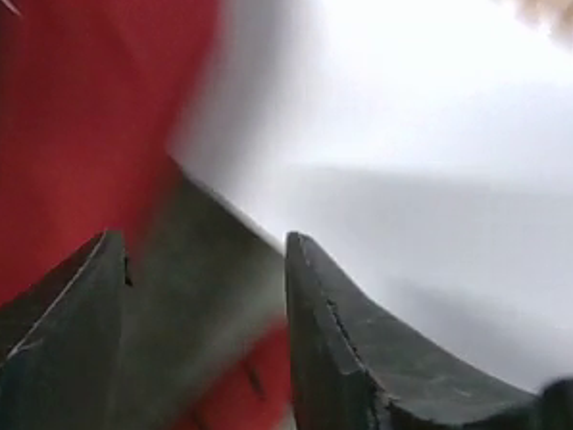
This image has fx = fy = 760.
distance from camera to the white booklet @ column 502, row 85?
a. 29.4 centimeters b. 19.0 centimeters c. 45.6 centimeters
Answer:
b.
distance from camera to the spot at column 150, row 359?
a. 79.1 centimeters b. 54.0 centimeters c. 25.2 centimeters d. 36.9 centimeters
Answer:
c.
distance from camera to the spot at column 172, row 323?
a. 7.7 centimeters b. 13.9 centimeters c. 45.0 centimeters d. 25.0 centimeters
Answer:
d.
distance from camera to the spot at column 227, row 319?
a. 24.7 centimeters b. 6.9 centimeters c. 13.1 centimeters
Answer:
a.
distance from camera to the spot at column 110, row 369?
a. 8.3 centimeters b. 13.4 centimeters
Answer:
b.
